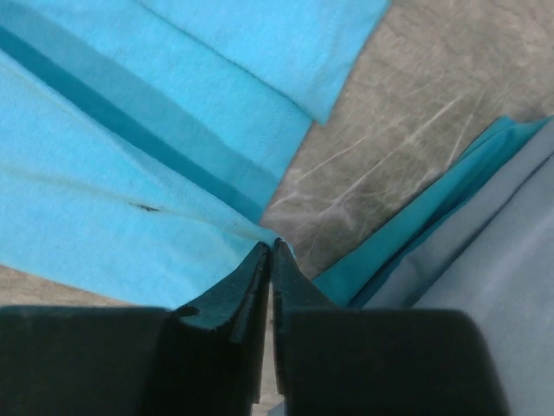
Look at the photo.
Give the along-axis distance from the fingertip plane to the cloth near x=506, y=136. 6.5 cm
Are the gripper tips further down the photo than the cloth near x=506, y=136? yes
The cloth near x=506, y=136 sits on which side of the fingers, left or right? right
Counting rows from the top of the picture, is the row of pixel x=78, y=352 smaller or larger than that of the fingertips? larger
